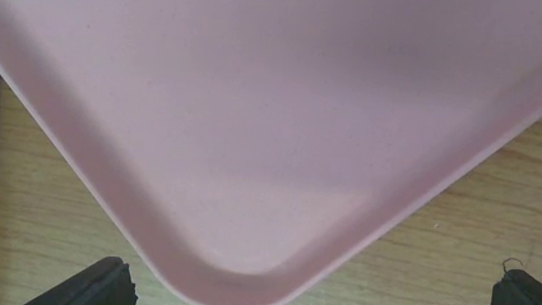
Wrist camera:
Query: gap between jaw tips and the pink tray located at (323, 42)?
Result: 3.8 inches from the fingertips.
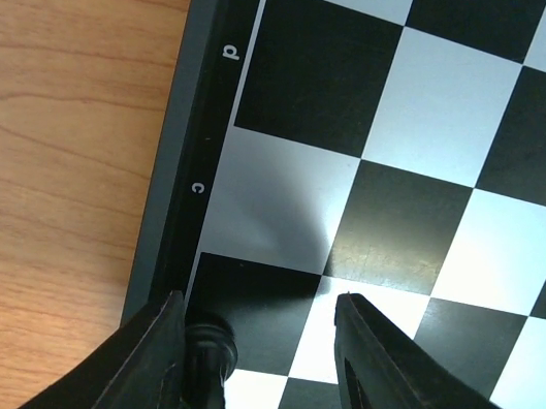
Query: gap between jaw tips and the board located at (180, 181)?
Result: 1.5 inches from the fingertips.
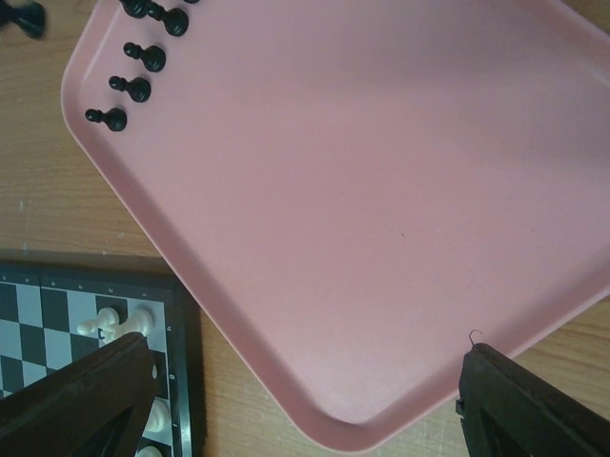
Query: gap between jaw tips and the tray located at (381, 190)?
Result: 4.3 inches from the fingertips.
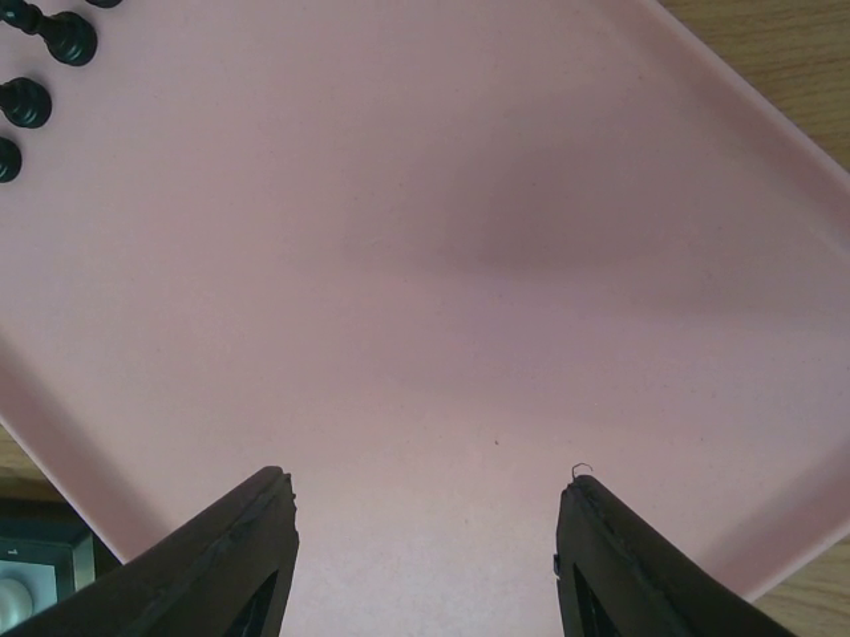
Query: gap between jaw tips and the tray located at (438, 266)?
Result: 2.9 inches from the fingertips.
